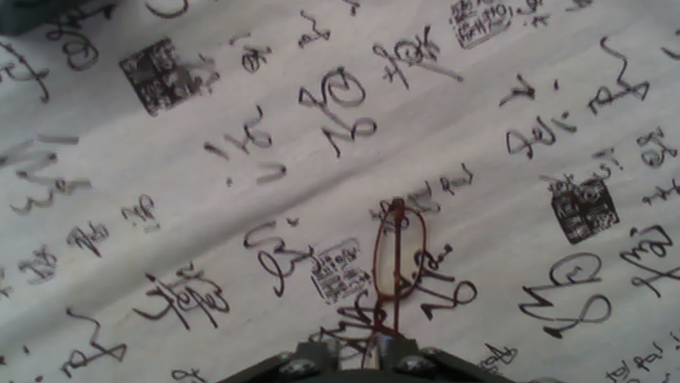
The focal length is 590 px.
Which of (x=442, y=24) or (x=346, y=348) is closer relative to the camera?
(x=442, y=24)

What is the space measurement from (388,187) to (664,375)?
192mm

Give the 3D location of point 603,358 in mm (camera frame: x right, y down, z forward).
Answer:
(147, 93, 328)

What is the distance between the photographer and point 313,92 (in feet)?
0.996

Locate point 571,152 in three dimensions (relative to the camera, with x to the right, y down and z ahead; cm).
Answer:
(12.3, -2.1, 31.2)

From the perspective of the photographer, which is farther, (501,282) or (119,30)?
(501,282)

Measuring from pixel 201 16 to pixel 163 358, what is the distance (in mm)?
178

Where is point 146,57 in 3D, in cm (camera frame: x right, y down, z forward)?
(-9.5, -6.6, 29.8)

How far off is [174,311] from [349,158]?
12.2cm

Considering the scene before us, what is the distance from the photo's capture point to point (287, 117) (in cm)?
30.5

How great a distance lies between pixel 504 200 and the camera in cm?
31.5

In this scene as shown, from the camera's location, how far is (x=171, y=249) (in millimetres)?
312

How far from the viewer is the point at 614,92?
0.308 metres

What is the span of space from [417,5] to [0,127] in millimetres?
215

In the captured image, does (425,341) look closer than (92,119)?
No

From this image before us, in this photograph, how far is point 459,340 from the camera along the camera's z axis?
1.066 feet

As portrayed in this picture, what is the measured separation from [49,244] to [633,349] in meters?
0.317

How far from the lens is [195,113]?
0.303 meters

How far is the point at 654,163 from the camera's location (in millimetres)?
314

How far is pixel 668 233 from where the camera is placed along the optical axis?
1.053 feet

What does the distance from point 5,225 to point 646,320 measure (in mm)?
343
